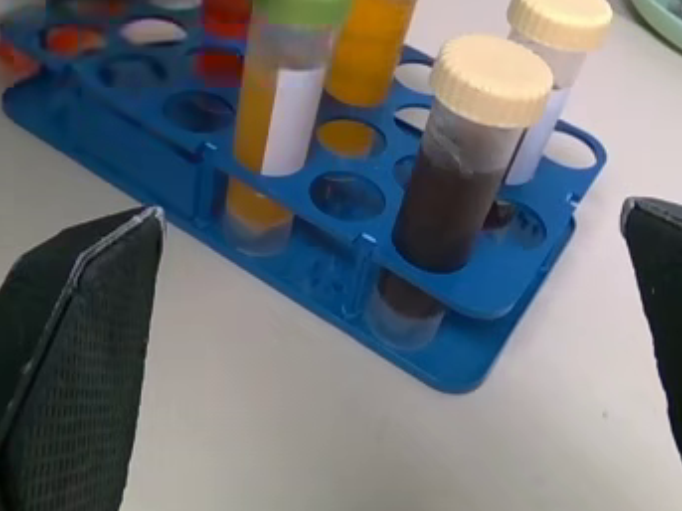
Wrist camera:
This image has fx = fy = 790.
<question>Quick check: how far is the surface at x=273, y=2 from the surface at x=30, y=339? Answer in centimetres. Just the number.</question>
<answer>19.2</answer>
<question>I'm checking: the surface at x=68, y=482 further than 10 cm from the camera? Return a boolean.</question>
<answer>False</answer>
<question>Is the distance from the camera to the surface at x=237, y=253 smaller than the distance from the camera to the surface at x=291, y=468? Return a boolean.</question>
<answer>False</answer>
<question>How distant is the surface at x=237, y=253 from the surface at x=68, y=239? Answer in centimetres. Just the number.</question>
<answer>22.8</answer>
<question>Depth-wise, how much farther is the surface at x=273, y=2 than the surface at x=50, y=358? Answer in centimetres. Just the number.</question>
<answer>17.3</answer>
<question>how far is the surface at x=68, y=482 from the surface at x=291, y=468 in real life
Answer in centimetres. Just the number.</question>
<answer>18.9</answer>
<question>What distance separates the surface at x=68, y=239 from the camera? Answer in centimetres. Just the number.</question>
<answer>8.3</answer>
